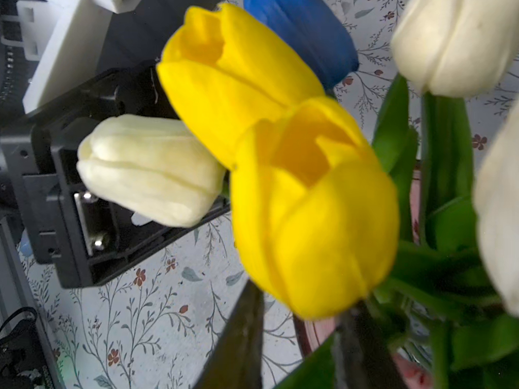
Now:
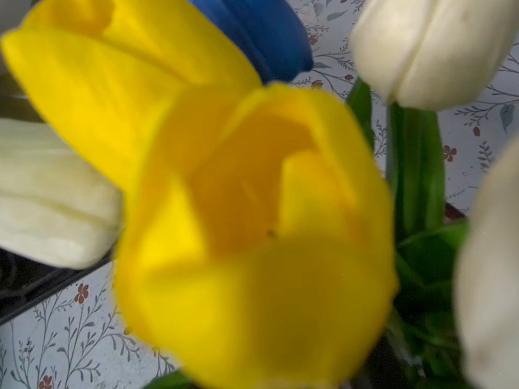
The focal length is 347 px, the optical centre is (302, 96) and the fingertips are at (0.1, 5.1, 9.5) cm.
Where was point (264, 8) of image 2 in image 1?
[322, 24]
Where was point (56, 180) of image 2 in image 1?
[174, 159]
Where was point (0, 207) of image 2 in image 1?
[138, 178]
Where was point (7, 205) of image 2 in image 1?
[144, 177]
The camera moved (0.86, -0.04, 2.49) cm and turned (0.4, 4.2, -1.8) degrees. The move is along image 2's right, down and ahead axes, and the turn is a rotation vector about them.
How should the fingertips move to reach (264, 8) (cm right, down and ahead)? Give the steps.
Match in image 1: (322, 24)
Lens distortion: small
Corrected for the turn = (322, 24) rotated by (-0.4, -4.2, 1.8) degrees = (299, 27)
Shift in x = 299 - 264 = 35 px
Pixels from centre = 299 - 302 = -3 px
Depth = (focal length * move right - pixels from centre * move ahead) / shift = (347 * 0.86 - (-3) * 2.49) / 35 = (298.42 - (-7.47)) / 35 = 305.89 / 35 = 8.7 cm
Right of the camera = (x - centre x) * depth / focal length = (264 - 302) * 8.7 / 347 = -1.0 cm
Down from the camera = (y - centre y) * depth / focal length = (8 - 96) * 8.7 / 347 = -2.2 cm
Offset = (right, down, depth) - fingertips = (-1.0, -2.2, 8.7) - (0.1, 5.1, 9.5) = (-1.1, -7.3, -0.8) cm
Between the fingers? no
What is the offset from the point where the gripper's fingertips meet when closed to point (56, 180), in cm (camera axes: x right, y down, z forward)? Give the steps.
Match in image 1: (174, 159)
Lens distortion: small
Corrected for the turn = (174, 159) rotated by (-0.4, -4.2, 1.8) degrees = (142, 159)
Shift in x = 142 - 56 = 86 px
Pixels from centre = 142 - 302 = -160 px
Depth = (focal length * move right - pixels from centre * move ahead) / shift = (347 * 0.86 - (-160) * 2.49) / 86 = (298.42 - (-398.4)) / 86 = 696.82 / 86 = 8.1 cm
Right of the camera ~ -5.7 cm
Down from the camera ~ 1.8 cm
Offset = (right, down, depth) - fingertips = (-5.7, 1.8, 8.1) - (0.1, 5.1, 9.5) = (-5.8, -3.3, -1.4) cm
Between the fingers? no
